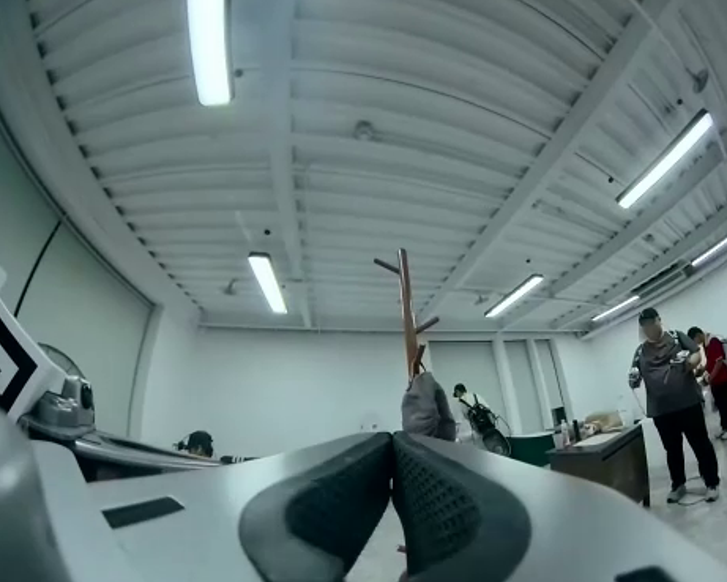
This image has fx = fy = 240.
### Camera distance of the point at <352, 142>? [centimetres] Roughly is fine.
197 centimetres

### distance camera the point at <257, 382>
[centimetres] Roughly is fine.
429 centimetres

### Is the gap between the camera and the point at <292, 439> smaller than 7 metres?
yep

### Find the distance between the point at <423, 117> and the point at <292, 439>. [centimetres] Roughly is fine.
506 centimetres

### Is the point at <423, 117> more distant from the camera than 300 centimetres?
nope

